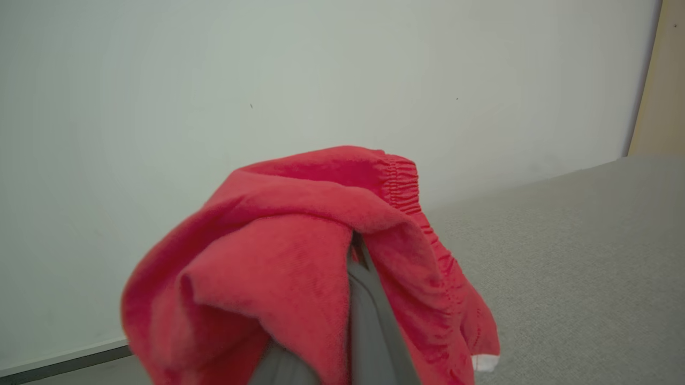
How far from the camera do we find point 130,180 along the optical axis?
1.909 ft

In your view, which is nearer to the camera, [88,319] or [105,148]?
[105,148]

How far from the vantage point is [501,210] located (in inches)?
17.30

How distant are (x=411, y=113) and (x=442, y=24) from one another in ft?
0.73

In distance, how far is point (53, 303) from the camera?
2.044 ft

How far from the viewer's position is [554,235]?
0.35 m

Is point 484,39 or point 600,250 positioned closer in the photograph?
point 600,250

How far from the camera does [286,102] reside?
616 mm

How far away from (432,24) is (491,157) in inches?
17.00

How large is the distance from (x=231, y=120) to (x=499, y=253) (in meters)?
0.59

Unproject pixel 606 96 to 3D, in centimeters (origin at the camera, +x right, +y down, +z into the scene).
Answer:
(94.2, -41.2, 86.9)

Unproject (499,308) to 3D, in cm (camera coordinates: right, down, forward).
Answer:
(16.8, 10.1, 27.1)

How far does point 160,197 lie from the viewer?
0.61 metres

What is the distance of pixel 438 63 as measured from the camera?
0.67 metres

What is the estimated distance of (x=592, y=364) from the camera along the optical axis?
20.2 cm

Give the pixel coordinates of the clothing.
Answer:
(278, 267)

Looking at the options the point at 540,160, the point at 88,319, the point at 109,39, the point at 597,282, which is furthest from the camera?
the point at 540,160

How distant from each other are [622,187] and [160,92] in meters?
0.90
